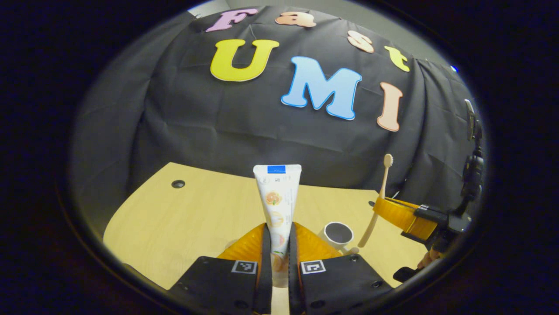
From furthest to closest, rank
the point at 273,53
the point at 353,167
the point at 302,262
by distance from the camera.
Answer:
the point at 353,167, the point at 273,53, the point at 302,262

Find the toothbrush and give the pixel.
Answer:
(384, 184)

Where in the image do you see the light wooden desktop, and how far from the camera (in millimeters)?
(183, 218), 302 millimeters

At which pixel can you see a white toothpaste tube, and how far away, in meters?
(277, 199), 0.100 meters

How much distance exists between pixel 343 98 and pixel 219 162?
2.703 ft

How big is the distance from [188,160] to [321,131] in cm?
80.7

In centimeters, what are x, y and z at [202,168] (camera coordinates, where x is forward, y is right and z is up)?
(75.3, -46.6, -5.9)

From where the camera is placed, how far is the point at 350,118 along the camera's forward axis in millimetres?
701

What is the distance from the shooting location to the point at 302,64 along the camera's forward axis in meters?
0.598

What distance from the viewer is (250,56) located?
57.6cm

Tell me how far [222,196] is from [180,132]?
0.537 metres

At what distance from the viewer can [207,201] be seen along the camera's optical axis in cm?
43.6

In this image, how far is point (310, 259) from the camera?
71 millimetres

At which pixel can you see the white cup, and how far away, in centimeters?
(336, 233), 30.8 centimeters

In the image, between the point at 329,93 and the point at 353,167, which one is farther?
the point at 353,167

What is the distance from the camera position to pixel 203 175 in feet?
1.915

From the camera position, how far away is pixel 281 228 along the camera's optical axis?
0.105 m

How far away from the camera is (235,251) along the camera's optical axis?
0.078 m

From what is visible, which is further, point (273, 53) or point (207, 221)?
point (273, 53)

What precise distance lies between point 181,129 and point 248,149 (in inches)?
17.46

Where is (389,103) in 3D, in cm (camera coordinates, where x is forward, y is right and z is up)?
(64.4, 73.4, 42.9)
